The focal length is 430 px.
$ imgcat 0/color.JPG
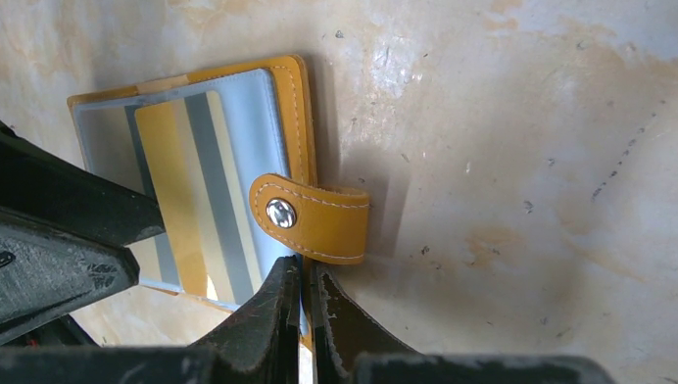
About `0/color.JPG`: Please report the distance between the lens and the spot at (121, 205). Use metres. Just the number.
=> 0.181
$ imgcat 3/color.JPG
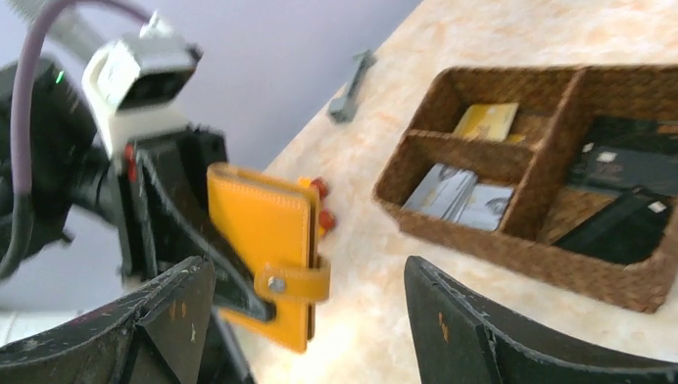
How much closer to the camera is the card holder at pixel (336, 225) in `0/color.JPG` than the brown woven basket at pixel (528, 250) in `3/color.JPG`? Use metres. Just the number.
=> 0.223
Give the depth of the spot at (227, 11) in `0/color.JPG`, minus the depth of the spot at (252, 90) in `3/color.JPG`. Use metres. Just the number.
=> -0.588
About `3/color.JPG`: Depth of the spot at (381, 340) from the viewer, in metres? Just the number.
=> 0.453
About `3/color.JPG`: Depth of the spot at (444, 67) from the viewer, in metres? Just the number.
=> 0.638
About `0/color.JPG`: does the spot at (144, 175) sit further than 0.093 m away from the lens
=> Yes.
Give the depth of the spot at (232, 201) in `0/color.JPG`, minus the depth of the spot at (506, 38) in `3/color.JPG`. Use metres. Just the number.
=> -0.446
